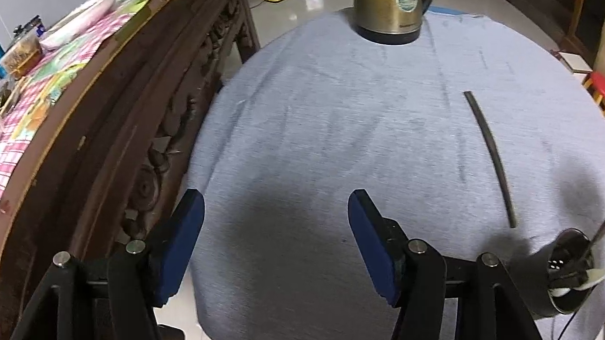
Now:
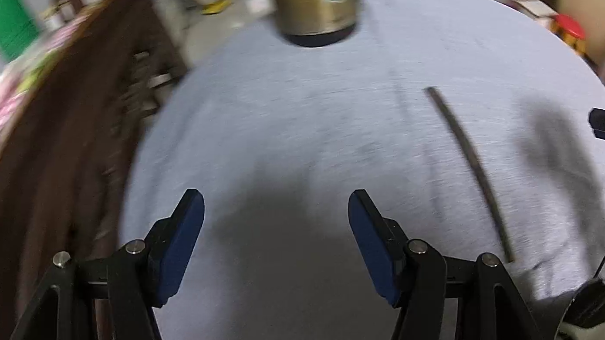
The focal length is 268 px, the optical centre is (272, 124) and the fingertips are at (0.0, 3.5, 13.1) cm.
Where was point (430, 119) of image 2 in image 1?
[465, 113]
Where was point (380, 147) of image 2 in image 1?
[424, 123]
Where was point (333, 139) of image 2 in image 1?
[389, 110]
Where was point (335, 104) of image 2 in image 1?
[393, 87]
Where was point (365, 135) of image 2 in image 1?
[414, 113]
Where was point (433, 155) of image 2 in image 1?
[463, 137]
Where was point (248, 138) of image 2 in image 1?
[322, 98]
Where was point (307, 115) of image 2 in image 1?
[371, 91]
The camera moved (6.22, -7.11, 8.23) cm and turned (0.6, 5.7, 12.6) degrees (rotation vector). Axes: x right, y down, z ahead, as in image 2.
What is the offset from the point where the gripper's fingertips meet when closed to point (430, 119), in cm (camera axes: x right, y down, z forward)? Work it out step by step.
Match in image 1: (465, 113)
Lens distortion: too large to triangulate
Estimated depth ≈ 30.1 cm
Right of the camera ≈ 20.3 cm
Down from the camera ≈ -0.6 cm
Offset = (right, down, depth) - fingertips = (20.3, -0.6, 30.1) - (0.0, 3.5, 13.1) = (20.3, -4.1, 17.0) cm
Between the fingers? no
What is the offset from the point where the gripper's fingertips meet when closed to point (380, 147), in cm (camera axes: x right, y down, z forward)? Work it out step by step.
Match in image 1: (424, 123)
Lens distortion: too large to triangulate
Estimated depth ≈ 30.2 cm
Right of the camera ≈ 13.0 cm
Down from the camera ≈ 2.7 cm
Offset = (right, down, depth) - fingertips = (13.0, 2.7, 30.2) - (0.0, 3.5, 13.1) = (13.0, -0.8, 17.1) cm
Between the fingers? no
